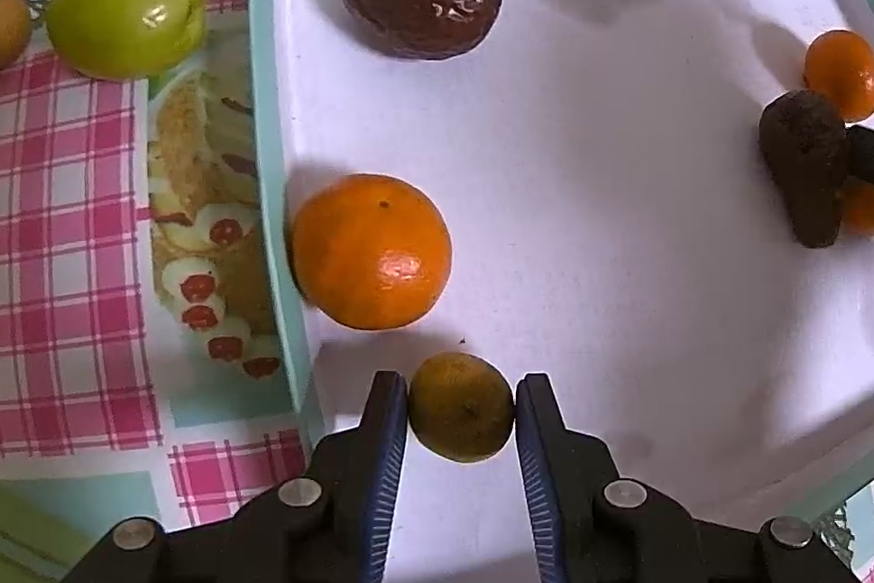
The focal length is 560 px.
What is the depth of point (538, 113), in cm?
16.5
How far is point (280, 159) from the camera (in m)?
0.125
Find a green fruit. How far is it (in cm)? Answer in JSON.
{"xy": [126, 15], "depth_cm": 11.5}
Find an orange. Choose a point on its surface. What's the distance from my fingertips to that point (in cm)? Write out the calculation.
Where the fingertips would meet: at (452, 386), depth ≈ 13.1 cm
Orange: at (366, 244), depth ≈ 11.4 cm
Forward = object depth - fingertip depth = 11.4 - 13.1 = -1.7 cm
Right of the fingertips ≈ -1.8 cm
Down from the fingertips ≈ -3.4 cm
Distance = √(forward² + right² + down²) = √((-1.7)² + (-1.8)² + (-3.4)²) = 4.2 cm
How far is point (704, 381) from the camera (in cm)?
15.8
